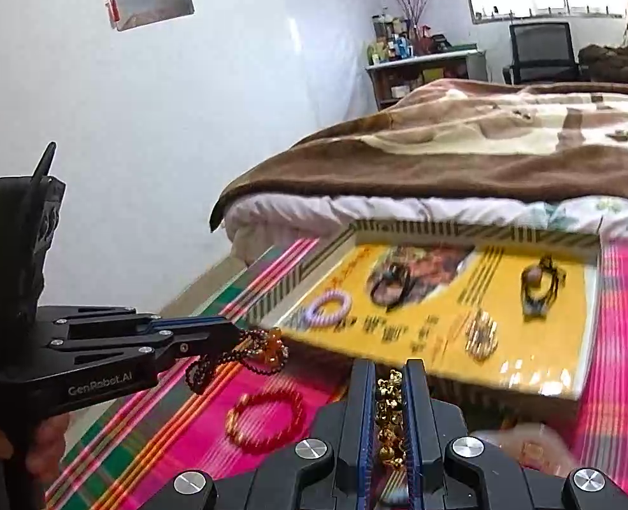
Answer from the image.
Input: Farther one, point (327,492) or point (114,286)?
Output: Point (114,286).
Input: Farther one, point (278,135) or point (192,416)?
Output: Point (278,135).
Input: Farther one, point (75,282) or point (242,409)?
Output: Point (75,282).
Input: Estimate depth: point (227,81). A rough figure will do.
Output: About 167 cm.
